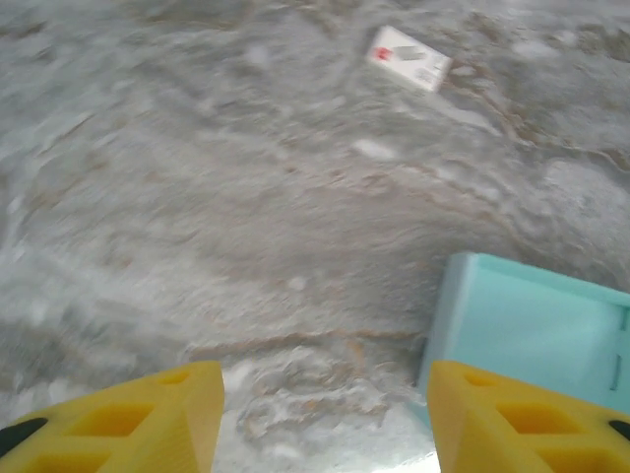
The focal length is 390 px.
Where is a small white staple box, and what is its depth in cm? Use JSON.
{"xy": [414, 64], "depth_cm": 28.1}
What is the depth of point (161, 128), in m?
0.279
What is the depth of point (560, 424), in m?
0.066
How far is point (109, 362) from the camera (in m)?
0.263
